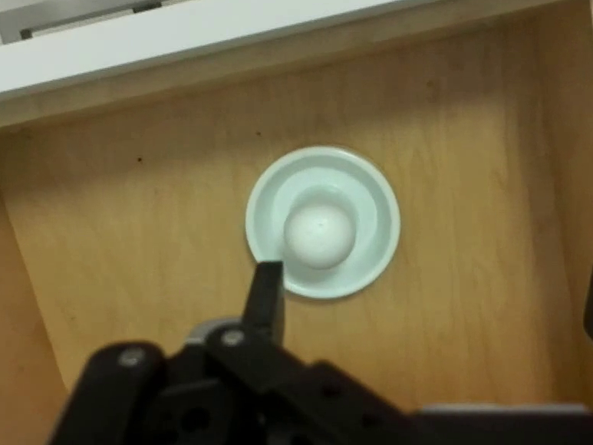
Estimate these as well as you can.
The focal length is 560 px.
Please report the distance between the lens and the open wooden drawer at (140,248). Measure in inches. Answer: 16 inches.
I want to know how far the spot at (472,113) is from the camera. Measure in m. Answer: 0.36 metres.
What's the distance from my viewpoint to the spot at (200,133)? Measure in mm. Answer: 378 millimetres.
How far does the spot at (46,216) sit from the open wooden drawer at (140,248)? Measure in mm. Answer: 68 millimetres.
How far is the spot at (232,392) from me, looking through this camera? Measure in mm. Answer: 111 millimetres.
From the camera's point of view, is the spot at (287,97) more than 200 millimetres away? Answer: Yes.
